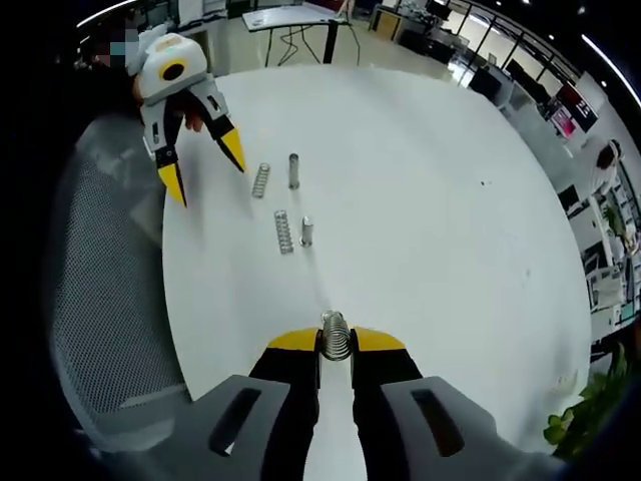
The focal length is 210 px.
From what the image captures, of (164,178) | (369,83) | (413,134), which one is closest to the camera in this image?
(164,178)

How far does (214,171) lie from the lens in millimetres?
281

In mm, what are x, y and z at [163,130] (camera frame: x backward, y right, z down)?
(-149, -171, -112)

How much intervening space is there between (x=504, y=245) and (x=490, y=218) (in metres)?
0.058

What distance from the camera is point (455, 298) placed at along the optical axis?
25.0 cm

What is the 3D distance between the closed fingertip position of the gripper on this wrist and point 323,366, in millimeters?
108

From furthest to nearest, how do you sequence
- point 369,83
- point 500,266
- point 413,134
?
point 369,83 → point 413,134 → point 500,266

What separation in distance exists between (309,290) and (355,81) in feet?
1.690

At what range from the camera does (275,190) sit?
0.916 ft

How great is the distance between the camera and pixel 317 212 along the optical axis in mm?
274

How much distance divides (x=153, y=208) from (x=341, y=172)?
301mm

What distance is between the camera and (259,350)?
0.200 metres

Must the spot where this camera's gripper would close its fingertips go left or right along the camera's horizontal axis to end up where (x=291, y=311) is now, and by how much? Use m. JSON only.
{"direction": "left", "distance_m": 0.044}

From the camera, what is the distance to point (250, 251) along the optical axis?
243 millimetres

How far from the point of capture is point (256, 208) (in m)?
0.265

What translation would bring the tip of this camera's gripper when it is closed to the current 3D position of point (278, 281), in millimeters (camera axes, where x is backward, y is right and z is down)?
(-108, -60, -13)

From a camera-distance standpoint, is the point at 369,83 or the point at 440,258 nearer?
the point at 440,258

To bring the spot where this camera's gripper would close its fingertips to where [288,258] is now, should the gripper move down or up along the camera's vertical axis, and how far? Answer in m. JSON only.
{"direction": "up", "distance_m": 0.039}

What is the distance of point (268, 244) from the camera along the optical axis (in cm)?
24.9

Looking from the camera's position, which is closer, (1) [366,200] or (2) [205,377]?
(2) [205,377]

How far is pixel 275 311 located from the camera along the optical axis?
0.220m

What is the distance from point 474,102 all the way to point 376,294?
2.787 feet

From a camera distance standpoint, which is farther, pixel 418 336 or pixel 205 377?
pixel 418 336

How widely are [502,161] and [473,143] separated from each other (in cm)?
11.8

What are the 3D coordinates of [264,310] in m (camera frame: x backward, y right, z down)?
(-0.218, -0.071, 0.079)

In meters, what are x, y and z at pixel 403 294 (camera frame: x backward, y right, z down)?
(-0.245, 0.092, 0.069)

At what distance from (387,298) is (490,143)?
0.564 metres
